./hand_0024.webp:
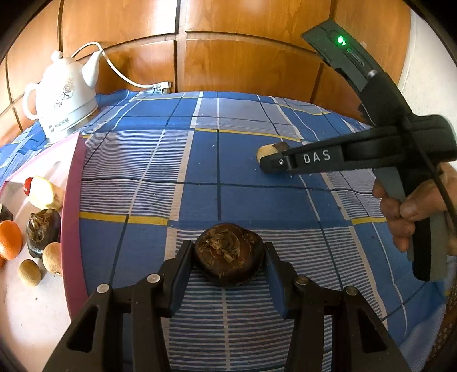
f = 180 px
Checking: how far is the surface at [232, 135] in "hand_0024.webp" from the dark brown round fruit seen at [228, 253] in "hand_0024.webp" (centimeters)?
18.5
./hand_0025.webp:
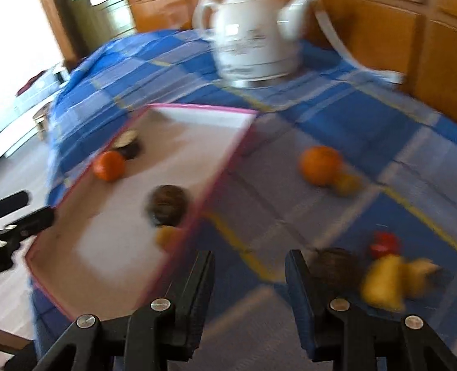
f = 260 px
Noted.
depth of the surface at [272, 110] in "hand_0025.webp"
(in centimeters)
34.9
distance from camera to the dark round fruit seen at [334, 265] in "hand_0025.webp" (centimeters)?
17.7
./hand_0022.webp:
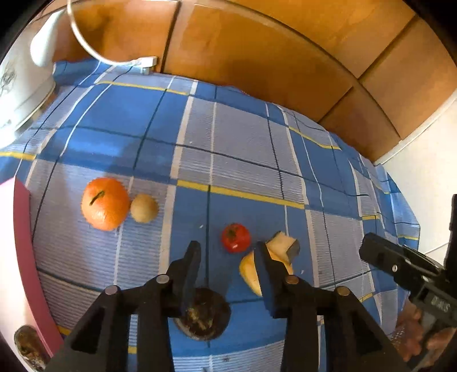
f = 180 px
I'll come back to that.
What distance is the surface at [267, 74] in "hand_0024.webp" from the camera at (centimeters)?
37.1
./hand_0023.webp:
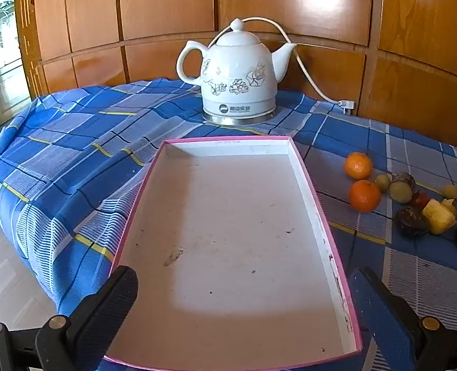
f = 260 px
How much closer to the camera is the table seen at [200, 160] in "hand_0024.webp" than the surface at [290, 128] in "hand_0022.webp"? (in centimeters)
9.8
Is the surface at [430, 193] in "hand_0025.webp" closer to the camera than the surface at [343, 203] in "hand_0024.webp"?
No.
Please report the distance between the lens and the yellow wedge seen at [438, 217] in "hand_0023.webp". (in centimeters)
23.2
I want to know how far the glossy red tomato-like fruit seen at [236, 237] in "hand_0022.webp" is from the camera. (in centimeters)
14.8
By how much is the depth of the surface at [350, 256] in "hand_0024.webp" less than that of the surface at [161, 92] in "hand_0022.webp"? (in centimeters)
8.6
